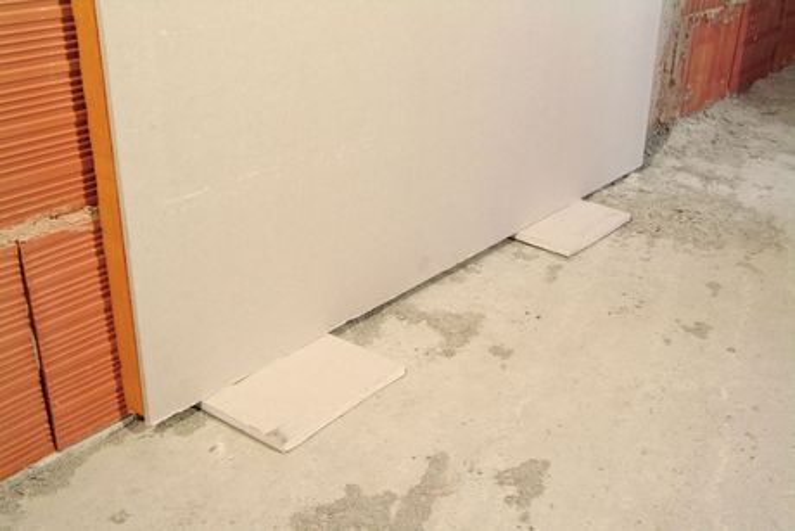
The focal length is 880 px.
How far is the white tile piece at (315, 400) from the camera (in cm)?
106.2
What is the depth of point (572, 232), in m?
1.512
